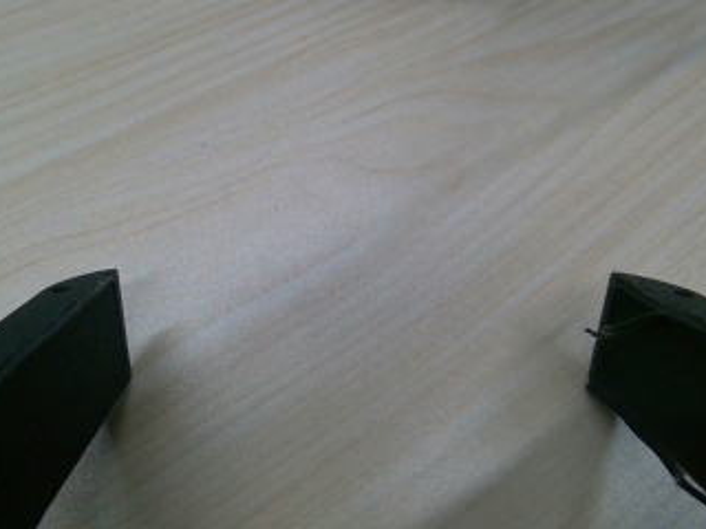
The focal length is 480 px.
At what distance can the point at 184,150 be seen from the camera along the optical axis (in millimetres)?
121

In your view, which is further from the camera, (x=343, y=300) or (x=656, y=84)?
(x=656, y=84)

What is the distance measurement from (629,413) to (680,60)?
0.11 meters

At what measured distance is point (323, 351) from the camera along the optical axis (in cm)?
10.0

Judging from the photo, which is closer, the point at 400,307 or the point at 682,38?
the point at 400,307

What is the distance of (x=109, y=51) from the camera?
13.5 cm

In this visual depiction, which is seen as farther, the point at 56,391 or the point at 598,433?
the point at 598,433

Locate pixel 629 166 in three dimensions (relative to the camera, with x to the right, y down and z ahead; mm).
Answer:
(70, -25, 127)

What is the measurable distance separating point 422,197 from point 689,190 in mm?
66

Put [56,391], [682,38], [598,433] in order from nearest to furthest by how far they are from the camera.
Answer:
[56,391], [598,433], [682,38]

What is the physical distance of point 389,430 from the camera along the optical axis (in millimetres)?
94

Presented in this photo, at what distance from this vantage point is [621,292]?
8.0 cm

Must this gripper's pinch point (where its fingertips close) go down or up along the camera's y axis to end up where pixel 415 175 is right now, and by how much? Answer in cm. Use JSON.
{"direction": "up", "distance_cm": 3.0}

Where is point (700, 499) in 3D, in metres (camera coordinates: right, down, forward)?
(0.063, 0.043, 0.092)

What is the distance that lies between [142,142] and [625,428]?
12.8cm

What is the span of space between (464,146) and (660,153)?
5.1cm

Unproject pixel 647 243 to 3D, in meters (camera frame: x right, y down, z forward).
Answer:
(0.068, -0.005, 0.117)

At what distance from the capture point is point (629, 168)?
12.6cm

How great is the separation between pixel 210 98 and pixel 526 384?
10.6 centimetres

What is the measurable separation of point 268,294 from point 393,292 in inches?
1.09

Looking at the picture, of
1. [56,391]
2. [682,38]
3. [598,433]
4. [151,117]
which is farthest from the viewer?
[682,38]

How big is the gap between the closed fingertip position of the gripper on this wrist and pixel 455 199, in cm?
3.4

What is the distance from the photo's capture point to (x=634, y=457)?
0.313ft

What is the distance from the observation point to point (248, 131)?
0.12 metres

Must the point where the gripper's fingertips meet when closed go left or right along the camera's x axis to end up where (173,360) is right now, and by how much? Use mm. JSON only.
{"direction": "left", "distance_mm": 38}

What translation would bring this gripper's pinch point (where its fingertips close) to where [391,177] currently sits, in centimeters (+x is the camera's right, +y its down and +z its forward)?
(0.9, -2.9, 0.7)

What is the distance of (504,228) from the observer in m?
0.12
